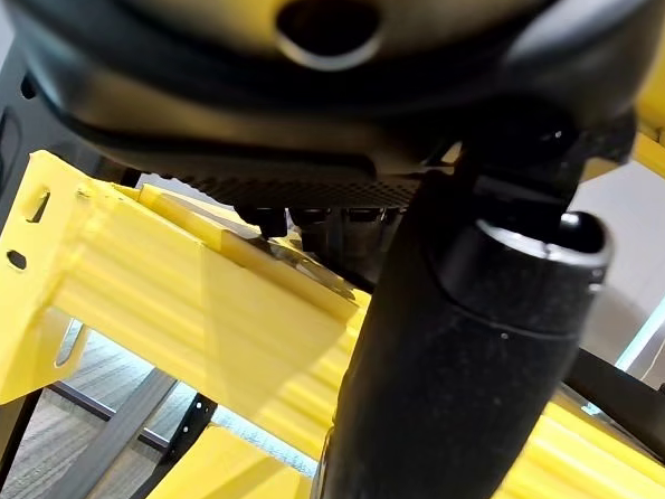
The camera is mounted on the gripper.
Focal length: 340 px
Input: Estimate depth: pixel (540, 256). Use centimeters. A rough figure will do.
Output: 5 centimeters.
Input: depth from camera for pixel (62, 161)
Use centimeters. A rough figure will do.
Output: 12 centimeters.
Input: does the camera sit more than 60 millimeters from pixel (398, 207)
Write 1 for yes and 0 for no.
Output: 1
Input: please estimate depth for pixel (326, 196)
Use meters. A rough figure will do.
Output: 0.08 meters.
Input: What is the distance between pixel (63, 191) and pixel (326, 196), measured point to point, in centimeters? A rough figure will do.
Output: 10 centimeters.
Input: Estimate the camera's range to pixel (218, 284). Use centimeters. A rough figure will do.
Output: 13 centimeters.
